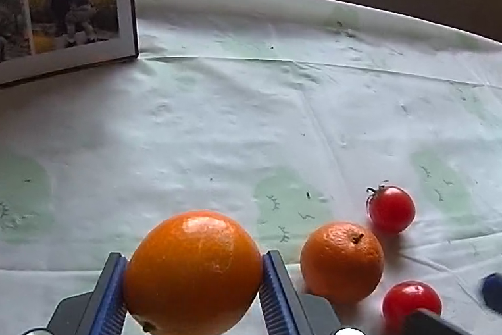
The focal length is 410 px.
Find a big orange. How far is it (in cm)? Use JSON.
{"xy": [193, 276], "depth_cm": 10.2}
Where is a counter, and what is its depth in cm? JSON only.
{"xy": [133, 133], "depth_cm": 25.2}
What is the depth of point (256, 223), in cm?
21.2
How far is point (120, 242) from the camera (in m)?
0.195
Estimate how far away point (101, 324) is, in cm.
8.4
